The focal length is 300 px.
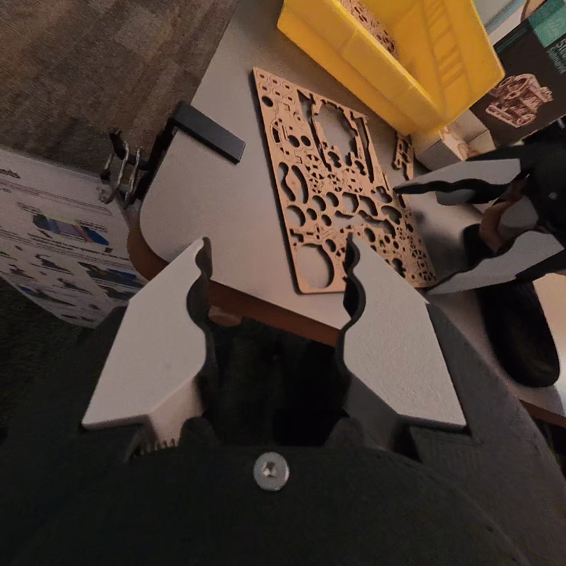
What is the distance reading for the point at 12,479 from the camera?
0.180 ft

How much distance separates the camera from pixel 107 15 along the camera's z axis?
1.026m

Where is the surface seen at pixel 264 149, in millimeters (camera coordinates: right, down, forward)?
(-13, -94, 203)

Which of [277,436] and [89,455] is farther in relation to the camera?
[277,436]

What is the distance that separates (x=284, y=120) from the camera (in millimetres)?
221

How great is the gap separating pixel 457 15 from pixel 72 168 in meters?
0.464

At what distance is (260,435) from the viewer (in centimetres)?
72.6

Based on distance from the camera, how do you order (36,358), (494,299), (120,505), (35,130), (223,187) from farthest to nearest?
(35,130)
(36,358)
(494,299)
(223,187)
(120,505)

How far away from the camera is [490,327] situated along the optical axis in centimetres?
30.4

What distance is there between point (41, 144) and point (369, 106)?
899 mm

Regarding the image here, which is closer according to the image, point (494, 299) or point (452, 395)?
point (452, 395)

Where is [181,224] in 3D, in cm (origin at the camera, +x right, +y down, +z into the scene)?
(-5.2, -3.0, 15.0)

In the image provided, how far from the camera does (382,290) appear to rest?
3.81 inches

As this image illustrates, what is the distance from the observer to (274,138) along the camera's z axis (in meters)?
0.212

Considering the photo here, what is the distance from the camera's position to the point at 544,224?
0.239 meters

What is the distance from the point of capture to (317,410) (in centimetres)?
42.3

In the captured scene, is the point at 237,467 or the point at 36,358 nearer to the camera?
the point at 237,467

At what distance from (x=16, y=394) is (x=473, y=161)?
34.33 inches

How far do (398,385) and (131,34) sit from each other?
4.949ft

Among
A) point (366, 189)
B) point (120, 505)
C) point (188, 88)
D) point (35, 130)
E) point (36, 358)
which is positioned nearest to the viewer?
point (120, 505)

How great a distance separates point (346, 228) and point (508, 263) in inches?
5.27

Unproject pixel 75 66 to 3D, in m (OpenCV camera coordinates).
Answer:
(-0.659, -0.691, 0.897)
